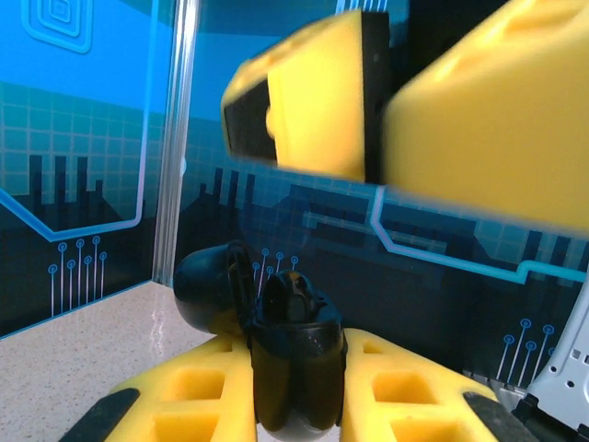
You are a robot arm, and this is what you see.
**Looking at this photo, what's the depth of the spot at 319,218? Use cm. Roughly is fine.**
77

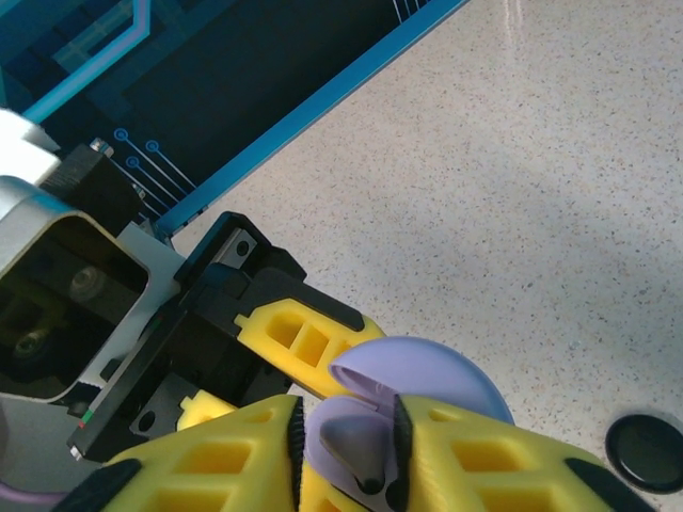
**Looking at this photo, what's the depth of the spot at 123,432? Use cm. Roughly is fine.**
13

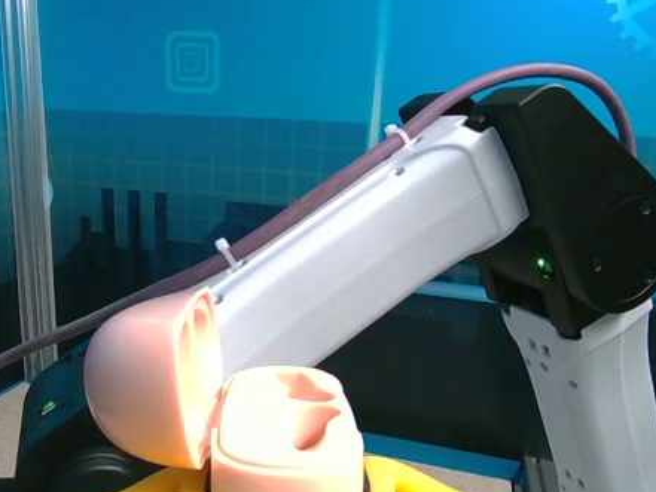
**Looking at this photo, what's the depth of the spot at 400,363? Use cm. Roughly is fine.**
76

